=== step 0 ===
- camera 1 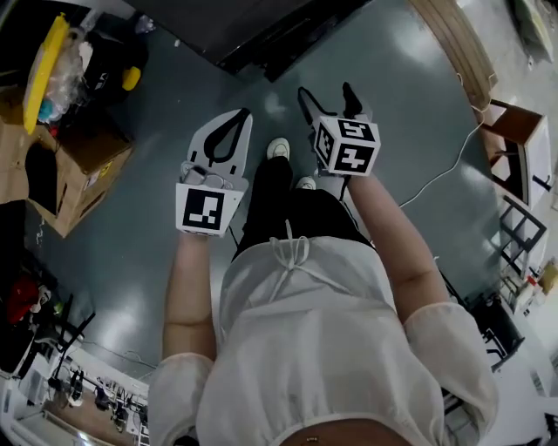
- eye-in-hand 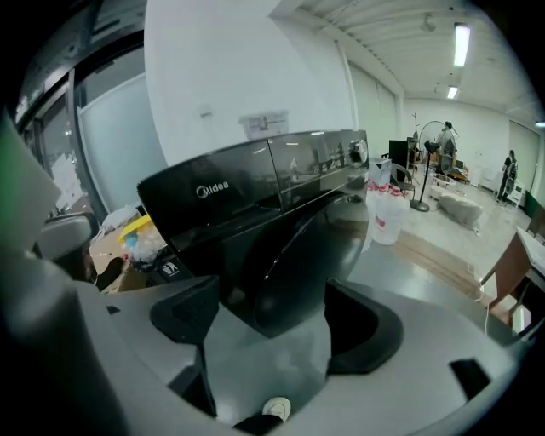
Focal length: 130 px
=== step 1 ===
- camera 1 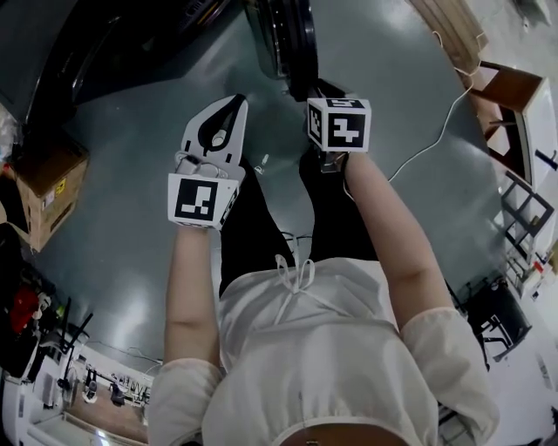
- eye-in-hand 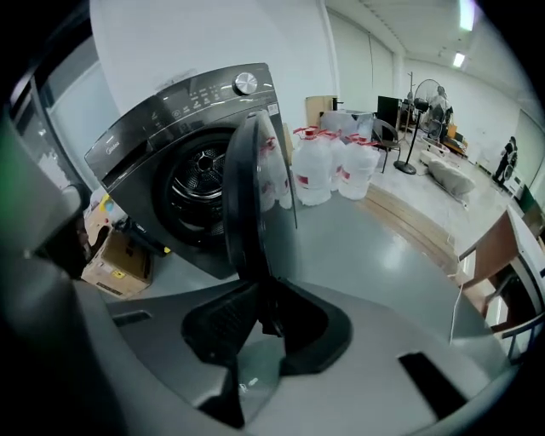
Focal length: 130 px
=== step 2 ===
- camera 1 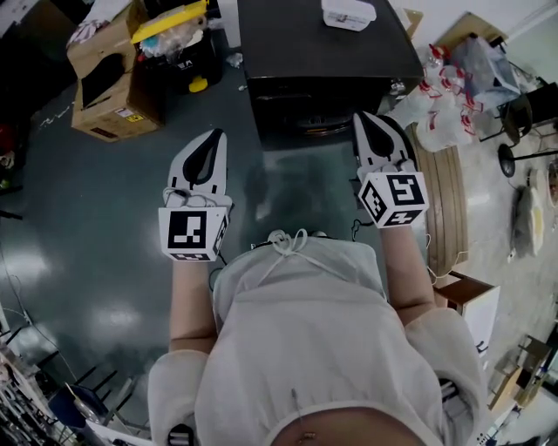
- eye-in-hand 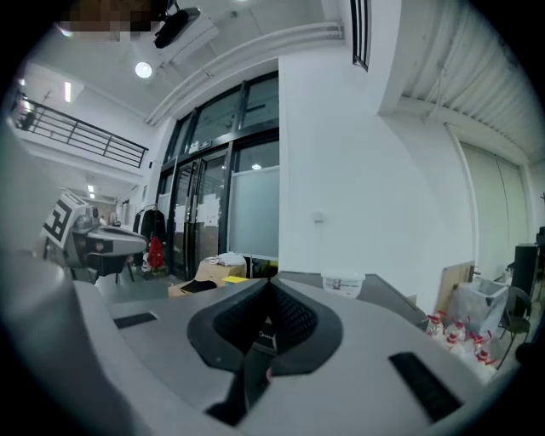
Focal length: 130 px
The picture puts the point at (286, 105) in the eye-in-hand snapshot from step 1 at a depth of 44.7 inches.
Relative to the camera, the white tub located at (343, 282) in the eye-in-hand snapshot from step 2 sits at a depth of 16.0 inches.
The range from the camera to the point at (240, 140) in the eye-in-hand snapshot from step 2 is 77.1 inches.
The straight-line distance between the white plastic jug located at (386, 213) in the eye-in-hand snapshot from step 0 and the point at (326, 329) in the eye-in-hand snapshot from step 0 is 39.4 inches.
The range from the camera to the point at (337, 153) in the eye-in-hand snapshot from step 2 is 44.0 inches.
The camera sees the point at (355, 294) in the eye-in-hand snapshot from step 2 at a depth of 14.8 inches.
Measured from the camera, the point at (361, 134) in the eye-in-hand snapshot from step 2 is 41.1 inches away.
